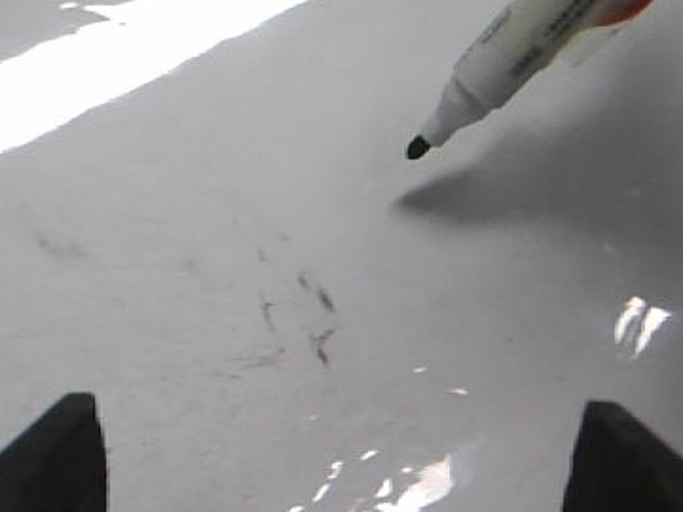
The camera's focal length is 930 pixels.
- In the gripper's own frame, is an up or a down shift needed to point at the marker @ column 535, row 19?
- Up
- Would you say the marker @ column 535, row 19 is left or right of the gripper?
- Right
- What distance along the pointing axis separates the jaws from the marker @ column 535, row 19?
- 10.6cm
